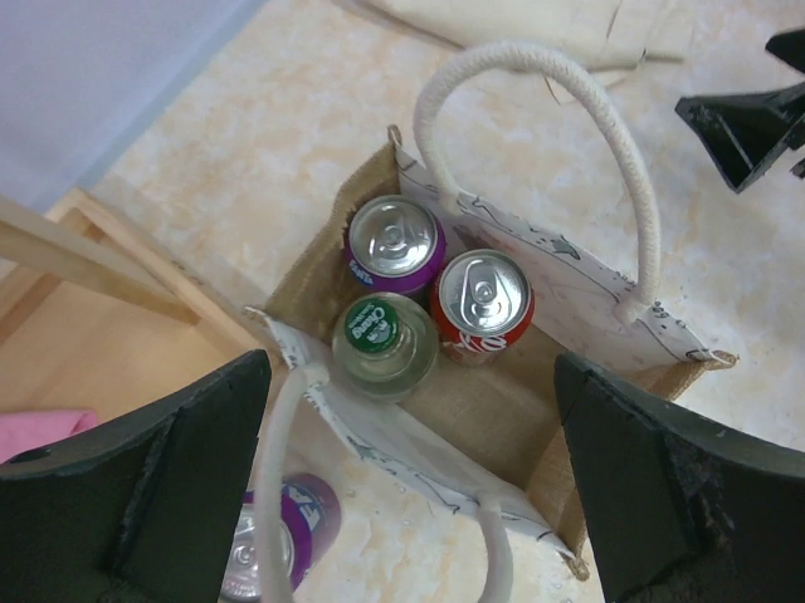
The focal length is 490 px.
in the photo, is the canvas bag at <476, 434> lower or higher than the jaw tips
lower
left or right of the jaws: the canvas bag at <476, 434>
right
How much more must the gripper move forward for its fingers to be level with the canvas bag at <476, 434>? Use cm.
8.7 centimetres
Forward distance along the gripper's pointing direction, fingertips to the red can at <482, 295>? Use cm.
10.9 centimetres
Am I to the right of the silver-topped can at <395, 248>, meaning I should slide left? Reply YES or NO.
YES
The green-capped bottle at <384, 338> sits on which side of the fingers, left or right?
left
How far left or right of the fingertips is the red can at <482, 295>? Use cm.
right by 4.1 centimetres
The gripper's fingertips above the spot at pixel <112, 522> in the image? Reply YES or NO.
YES
